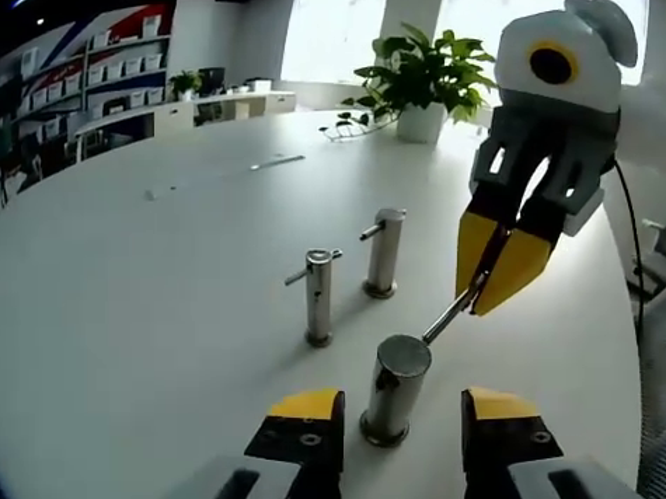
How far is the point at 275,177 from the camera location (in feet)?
1.454

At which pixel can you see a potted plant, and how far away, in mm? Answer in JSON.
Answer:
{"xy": [419, 74], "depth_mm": 673}

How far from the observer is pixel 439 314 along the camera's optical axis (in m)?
0.209

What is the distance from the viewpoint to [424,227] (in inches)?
12.89

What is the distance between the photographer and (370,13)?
8.376ft

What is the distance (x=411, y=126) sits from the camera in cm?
76.2

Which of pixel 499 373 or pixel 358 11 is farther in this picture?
pixel 358 11

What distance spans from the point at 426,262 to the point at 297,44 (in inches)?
170.80

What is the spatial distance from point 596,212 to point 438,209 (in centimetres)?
47.9

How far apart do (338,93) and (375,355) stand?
3616mm

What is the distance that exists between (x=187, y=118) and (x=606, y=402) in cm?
315.4

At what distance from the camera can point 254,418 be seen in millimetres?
137

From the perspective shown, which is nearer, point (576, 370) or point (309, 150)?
point (576, 370)

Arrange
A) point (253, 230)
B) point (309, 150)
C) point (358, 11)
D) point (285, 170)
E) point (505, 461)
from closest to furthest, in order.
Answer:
point (505, 461) → point (253, 230) → point (285, 170) → point (309, 150) → point (358, 11)

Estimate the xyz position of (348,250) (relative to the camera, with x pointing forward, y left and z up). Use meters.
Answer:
(0.278, -0.014, -0.001)

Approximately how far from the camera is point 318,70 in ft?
10.957

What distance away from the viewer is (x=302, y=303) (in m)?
0.215

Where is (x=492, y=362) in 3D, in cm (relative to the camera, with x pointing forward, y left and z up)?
(16.7, -10.4, -7.6)
